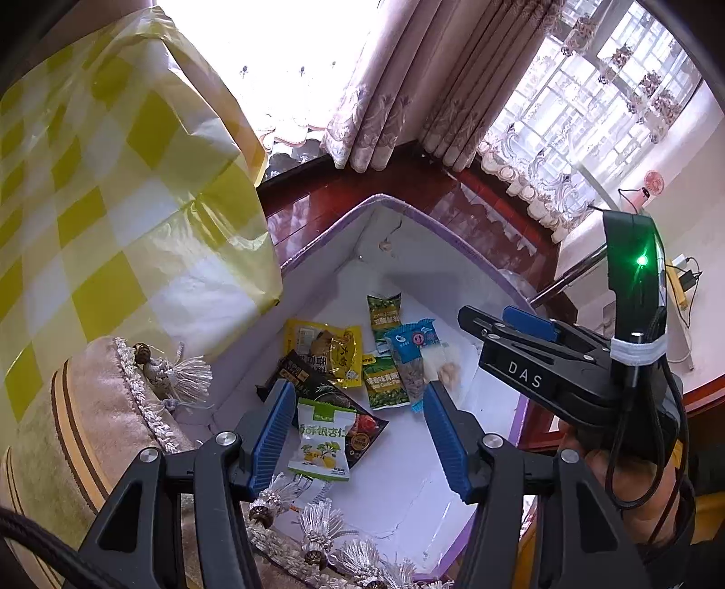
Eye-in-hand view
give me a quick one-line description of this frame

A gripper is open over a white bin with a purple rim holding several small snack packets, with a checked plastic cover and cushion to the left, curtained windows behind, and a second gripper marked DAS held by a hand on the right.

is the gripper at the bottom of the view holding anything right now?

No, its jaws are open and empty

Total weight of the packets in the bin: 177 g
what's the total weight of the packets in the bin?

The packets in the bin weigh 177 g in total.

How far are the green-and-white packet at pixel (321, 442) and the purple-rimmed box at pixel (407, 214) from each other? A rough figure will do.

approximately 0.26 m

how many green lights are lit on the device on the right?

One

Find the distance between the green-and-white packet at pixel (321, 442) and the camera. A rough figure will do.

approximately 0.25 m

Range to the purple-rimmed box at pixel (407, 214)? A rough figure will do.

approximately 0.29 m

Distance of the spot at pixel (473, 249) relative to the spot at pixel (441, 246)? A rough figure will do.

approximately 0.04 m

